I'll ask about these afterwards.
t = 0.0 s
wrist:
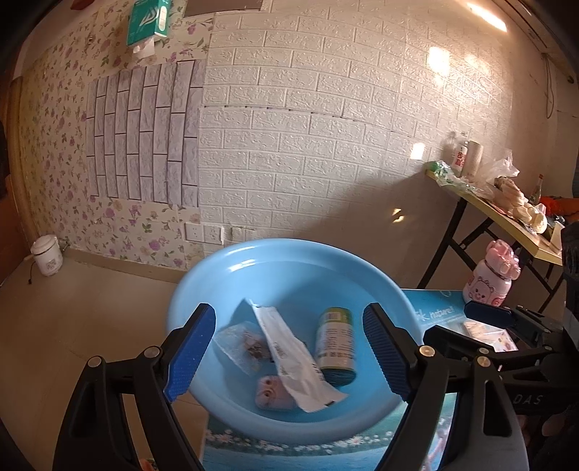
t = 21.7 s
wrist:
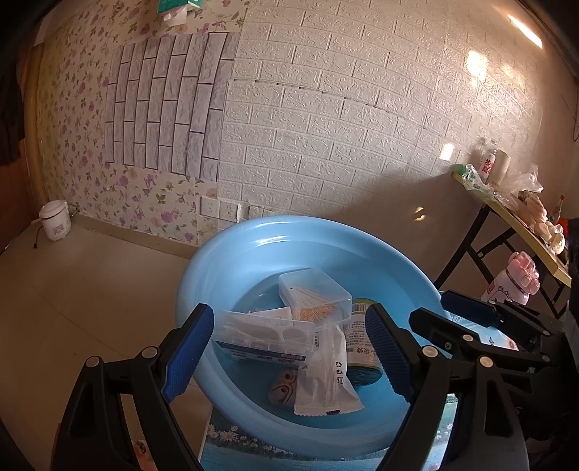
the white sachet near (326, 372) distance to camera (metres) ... 0.159
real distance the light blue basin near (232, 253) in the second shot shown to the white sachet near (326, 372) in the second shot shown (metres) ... 0.142
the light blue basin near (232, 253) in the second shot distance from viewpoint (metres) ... 0.218
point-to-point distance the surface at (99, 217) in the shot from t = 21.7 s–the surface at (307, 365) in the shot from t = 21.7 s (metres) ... 1.450
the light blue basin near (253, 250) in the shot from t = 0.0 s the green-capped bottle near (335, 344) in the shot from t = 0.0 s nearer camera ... green-capped bottle
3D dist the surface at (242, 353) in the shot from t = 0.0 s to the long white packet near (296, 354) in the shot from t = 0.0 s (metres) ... 0.066
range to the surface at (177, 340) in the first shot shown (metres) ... 0.080
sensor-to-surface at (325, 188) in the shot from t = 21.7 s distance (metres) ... 0.794
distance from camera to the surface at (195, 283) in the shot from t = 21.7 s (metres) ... 0.159
